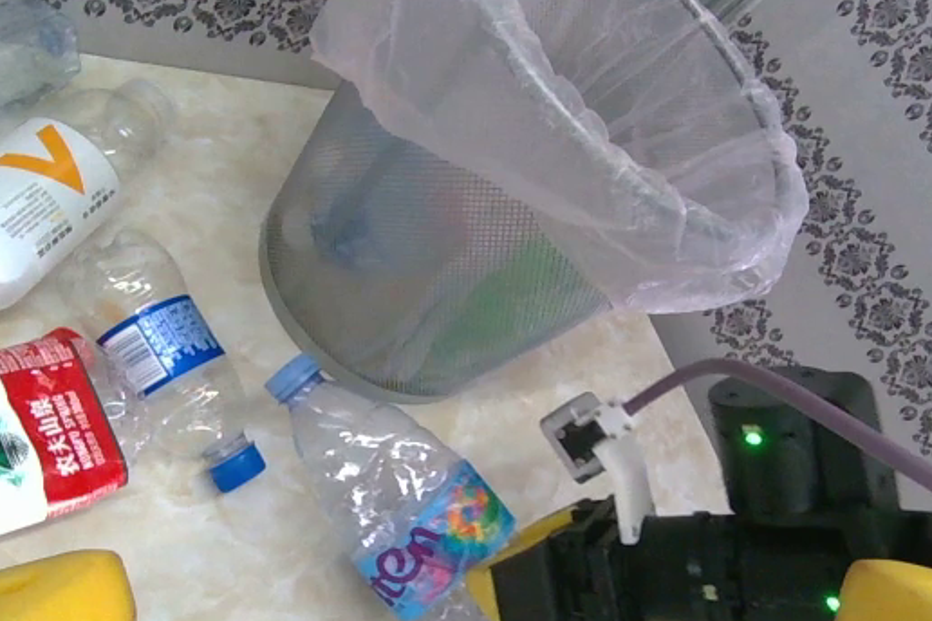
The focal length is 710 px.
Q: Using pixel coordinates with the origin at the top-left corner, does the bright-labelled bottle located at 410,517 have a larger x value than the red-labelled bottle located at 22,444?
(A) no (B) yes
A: (B)
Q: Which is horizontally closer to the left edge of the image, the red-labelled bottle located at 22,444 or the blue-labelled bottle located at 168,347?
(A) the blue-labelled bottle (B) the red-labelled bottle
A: (B)
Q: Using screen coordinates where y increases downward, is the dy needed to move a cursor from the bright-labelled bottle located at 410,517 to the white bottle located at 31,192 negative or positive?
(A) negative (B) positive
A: (A)
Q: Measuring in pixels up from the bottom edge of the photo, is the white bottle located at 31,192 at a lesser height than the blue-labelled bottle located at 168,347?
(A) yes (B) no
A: (B)
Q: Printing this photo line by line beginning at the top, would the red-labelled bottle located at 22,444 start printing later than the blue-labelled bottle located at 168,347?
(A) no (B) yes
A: (B)
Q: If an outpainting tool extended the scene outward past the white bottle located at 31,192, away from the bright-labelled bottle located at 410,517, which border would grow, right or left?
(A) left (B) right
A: (A)
